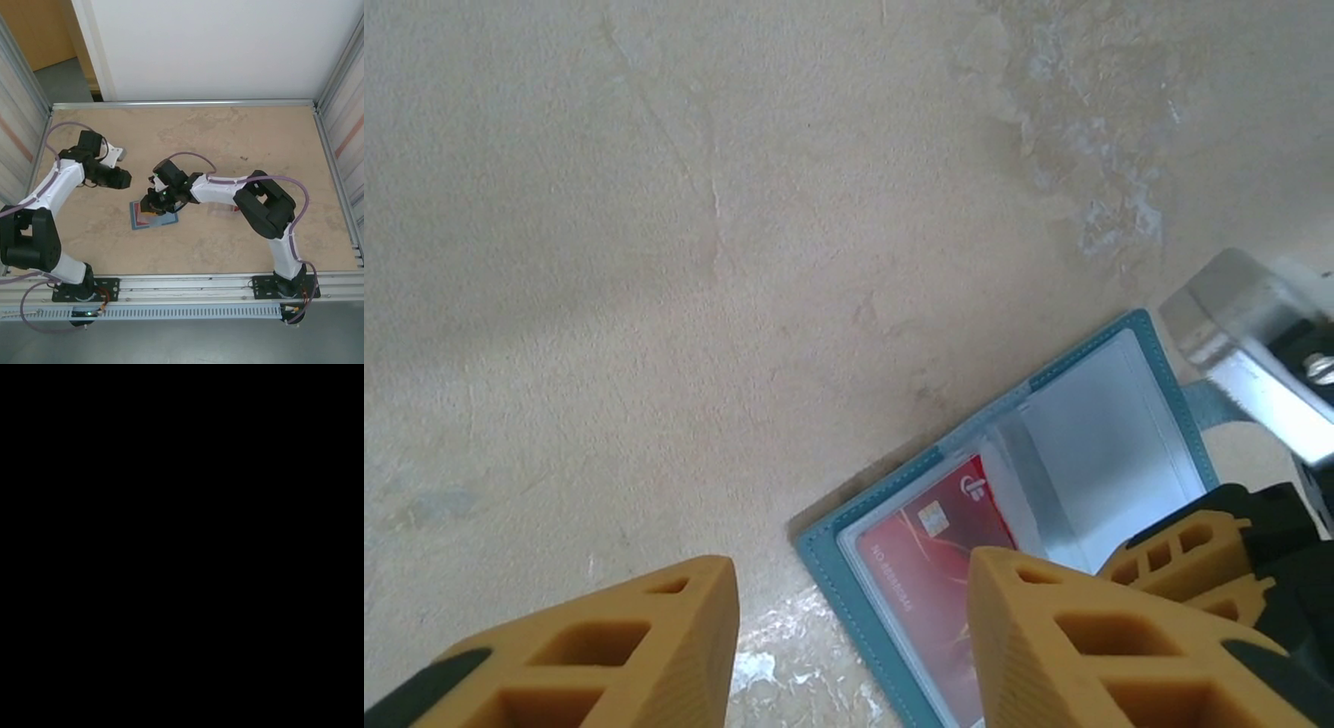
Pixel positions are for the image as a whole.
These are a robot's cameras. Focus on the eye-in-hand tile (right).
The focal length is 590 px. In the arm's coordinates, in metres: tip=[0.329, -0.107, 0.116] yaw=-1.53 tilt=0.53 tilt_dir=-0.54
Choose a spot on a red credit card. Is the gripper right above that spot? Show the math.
Red credit card: pixel (948, 531)
Where the gripper would land: (750, 461)
Gap right in the image ≈ 0.071 m
Gap up in the image ≈ -0.029 m
Image right, in the arm's axes = (cos(yaw), sin(yaw)) = (cos(-1.53), sin(-1.53)) = (0.041, -0.999)
Image up, in the arm's axes = (-sin(yaw), cos(yaw)) = (0.999, 0.041)
Move = gap right × image right + gap up × image up = 0.071 × (0.041, -0.999) + (-0.029) × (0.999, 0.041) = (-0.026, -0.072) m
Target = tip + move = (0.329, -0.107) + (-0.026, -0.072) = (0.303, -0.179) m
Length of the move = √((-0.026)² + (-0.072)²) = 0.077 m
Lined up (within 0.02 m)? 0.077 ≥ 0.02, so no
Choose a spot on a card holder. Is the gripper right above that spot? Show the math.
Card holder: pixel (834, 549)
Where the gripper would land: (750, 461)
Gap right in the image ≈ 0.029 m
Gap up in the image ≈ -0.031 m
Image right, in the arm's axes = (cos(yaw), sin(yaw)) = (cos(-1.53), sin(-1.53)) = (0.041, -0.999)
Image up, in the arm's axes = (-sin(yaw), cos(yaw)) = (0.999, 0.041)
Move = gap right × image right + gap up × image up = 0.029 × (0.041, -0.999) + (-0.031) × (0.999, 0.041) = (-0.030, -0.030) m
Target = tip + move = (0.329, -0.107) + (-0.030, -0.030) = (0.299, -0.137) m
Length of the move = √((-0.030)² + (-0.030)²) = 0.042 m
Lined up (within 0.02 m)? 0.042 ≥ 0.02, so no
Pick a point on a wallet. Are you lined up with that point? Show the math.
Wallet: pixel (849, 607)
Where the gripper would land: (750, 461)
Gap right in the image ≈ 0.035 m
Gap up in the image ≈ -0.052 m
Image right, in the arm's axes = (cos(yaw), sin(yaw)) = (cos(-1.53), sin(-1.53)) = (0.041, -0.999)
Image up, in the arm's axes = (-sin(yaw), cos(yaw)) = (0.999, 0.041)
Move = gap right × image right + gap up × image up = 0.035 × (0.041, -0.999) + (-0.052) × (0.999, 0.041) = (-0.051, -0.037) m
Target = tip + move = (0.329, -0.107) + (-0.051, -0.037) = (0.278, -0.144) m
Length of the move = √((-0.051)² + (-0.037)²) = 0.063 m
Lined up (within 0.02 m)? 0.063 ≥ 0.02, so no
